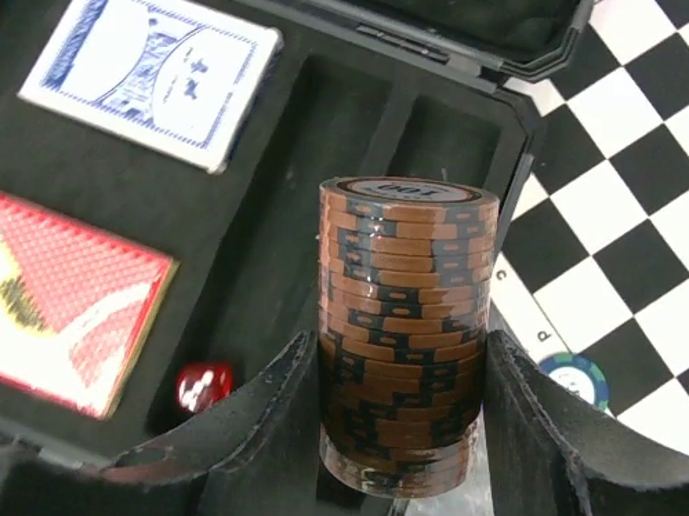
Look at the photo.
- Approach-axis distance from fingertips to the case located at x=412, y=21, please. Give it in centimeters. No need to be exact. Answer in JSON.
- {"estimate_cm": 17}
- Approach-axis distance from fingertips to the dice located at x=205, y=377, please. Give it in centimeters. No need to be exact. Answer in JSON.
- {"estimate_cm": 4}
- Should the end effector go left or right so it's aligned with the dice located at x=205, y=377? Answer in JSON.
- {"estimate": "left"}
